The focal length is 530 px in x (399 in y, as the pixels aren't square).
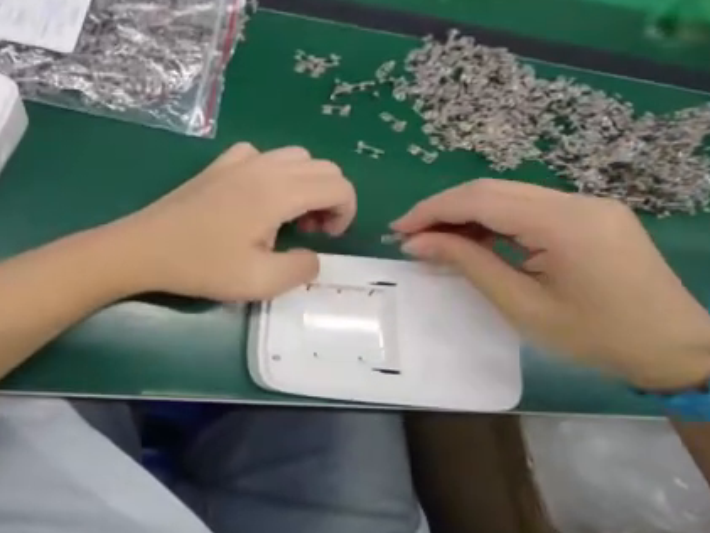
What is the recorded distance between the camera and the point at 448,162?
0.399 metres

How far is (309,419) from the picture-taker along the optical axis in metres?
0.566

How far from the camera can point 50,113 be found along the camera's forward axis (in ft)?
0.867

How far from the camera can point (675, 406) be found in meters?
0.250

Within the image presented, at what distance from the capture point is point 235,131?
366 millimetres

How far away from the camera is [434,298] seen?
0.312 metres

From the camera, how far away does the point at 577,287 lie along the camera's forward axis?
236mm

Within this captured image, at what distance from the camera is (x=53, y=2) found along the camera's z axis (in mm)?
250

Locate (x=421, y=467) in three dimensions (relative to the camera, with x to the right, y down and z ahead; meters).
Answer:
(0.051, 0.244, 0.619)

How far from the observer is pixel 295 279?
0.833 ft
